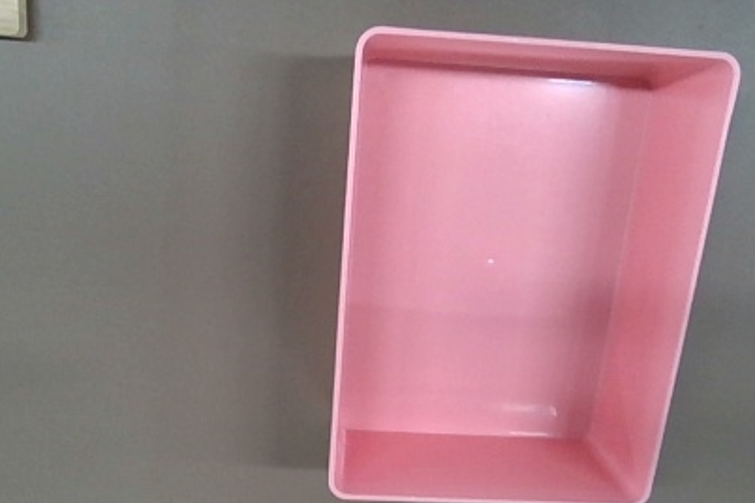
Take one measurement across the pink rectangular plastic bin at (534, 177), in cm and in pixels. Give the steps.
True size ≈ 25.3 cm
Edges: (344, 261), (694, 285)
Apparent size = √((694 − 344)² + (285 − 261)²) = 351 px
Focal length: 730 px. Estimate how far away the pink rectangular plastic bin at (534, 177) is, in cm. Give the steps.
Depth = focal length × true size / apparent size = 730 × 25.3 / 351 = 52.6 cm
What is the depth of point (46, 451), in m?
0.620
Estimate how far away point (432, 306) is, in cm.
59.0
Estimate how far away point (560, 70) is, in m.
0.531
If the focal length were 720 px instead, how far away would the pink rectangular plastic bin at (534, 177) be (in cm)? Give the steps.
Depth = focal length × true size / apparent size = 720 × 25.3 / 351 = 51.9 cm
